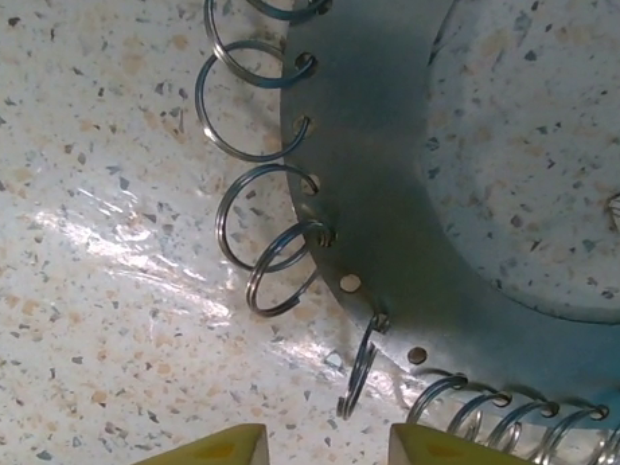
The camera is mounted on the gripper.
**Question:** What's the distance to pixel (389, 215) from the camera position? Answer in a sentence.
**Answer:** The camera is separated from pixel (389, 215) by 0.109 m.

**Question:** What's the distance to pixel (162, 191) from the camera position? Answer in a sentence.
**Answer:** The camera is separated from pixel (162, 191) by 0.112 m.

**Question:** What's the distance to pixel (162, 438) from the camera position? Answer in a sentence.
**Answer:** The camera is separated from pixel (162, 438) by 0.129 m.

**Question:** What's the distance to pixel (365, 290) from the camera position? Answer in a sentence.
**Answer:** The camera is separated from pixel (365, 290) by 0.114 m.

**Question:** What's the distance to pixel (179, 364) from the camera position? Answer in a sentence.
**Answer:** The camera is separated from pixel (179, 364) by 0.123 m.

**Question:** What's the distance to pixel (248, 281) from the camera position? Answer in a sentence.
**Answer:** The camera is separated from pixel (248, 281) by 0.116 m.

